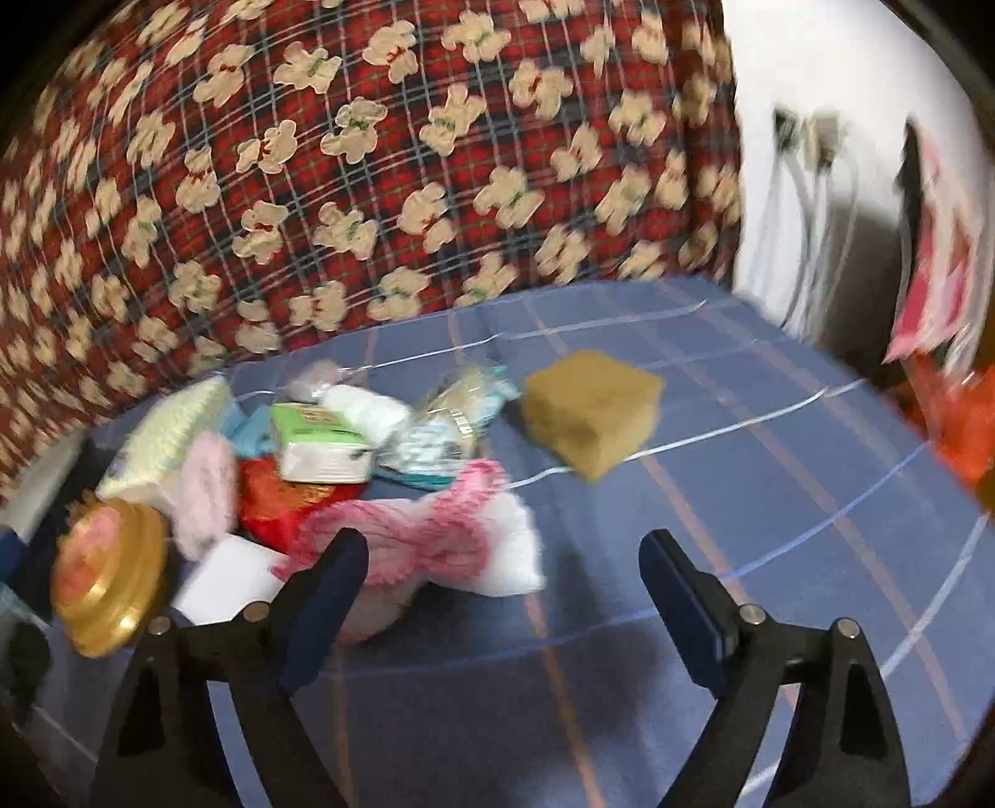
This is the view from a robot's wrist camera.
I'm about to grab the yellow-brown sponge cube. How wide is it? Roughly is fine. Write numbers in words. seven centimetres
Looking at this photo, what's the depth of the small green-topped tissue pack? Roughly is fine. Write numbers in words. eighteen centimetres
